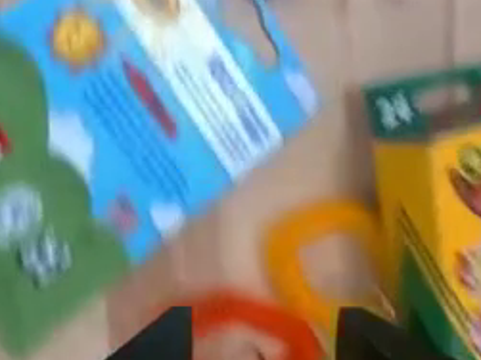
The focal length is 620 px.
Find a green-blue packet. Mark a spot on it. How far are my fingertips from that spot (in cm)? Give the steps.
Where the fingertips would meet: at (268, 331), depth ≈ 10.9 cm
Green-blue packet: at (75, 115), depth ≈ 15.8 cm
Forward = object depth - fingertip depth = 15.8 - 10.9 = 4.9 cm
Right of the fingertips ≈ -4.4 cm
Down from the fingertips ≈ -4.6 cm
Total distance = sqrt(forward^2 + right^2 + down^2) = sqrt(4.9^2 + (-4.4)^2 + (-4.6)^2) = 8.0 cm
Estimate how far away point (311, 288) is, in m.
0.216
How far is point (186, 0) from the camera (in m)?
0.164
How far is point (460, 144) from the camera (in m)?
0.189
